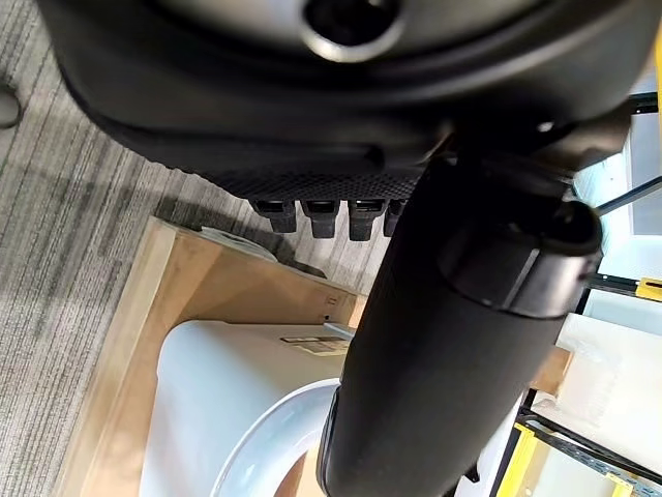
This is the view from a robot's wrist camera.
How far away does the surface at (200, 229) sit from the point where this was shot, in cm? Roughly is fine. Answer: 59 centimetres.
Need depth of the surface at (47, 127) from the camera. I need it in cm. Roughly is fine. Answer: 44 centimetres.
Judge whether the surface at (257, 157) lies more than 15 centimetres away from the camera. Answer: No.
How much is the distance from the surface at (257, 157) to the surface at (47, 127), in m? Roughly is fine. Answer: 0.57 metres.
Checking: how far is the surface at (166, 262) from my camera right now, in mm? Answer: 418 millimetres.
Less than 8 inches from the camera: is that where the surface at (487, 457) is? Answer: No.
